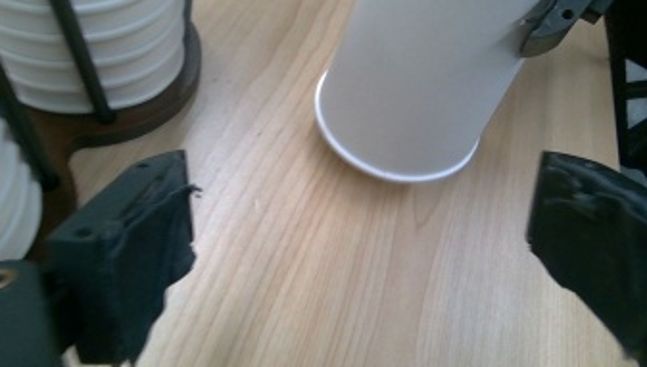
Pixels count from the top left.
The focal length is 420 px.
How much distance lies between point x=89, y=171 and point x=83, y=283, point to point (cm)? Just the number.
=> 14.0
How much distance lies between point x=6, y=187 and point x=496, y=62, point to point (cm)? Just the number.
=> 17.7
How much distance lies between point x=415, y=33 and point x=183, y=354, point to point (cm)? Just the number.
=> 15.0
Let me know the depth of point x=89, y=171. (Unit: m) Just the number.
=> 0.184
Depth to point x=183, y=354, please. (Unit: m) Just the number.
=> 0.161
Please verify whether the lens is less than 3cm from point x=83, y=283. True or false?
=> False.
